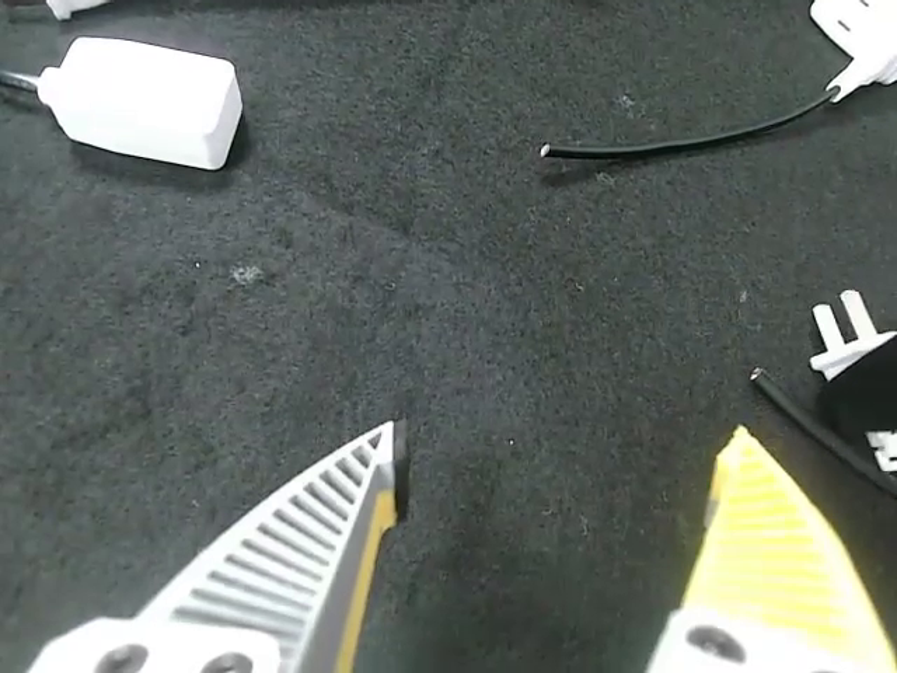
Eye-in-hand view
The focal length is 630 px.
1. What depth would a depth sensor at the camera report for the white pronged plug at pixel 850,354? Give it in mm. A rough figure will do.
193
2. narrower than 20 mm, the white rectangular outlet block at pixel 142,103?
No
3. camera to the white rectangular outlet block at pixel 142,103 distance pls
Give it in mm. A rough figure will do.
184
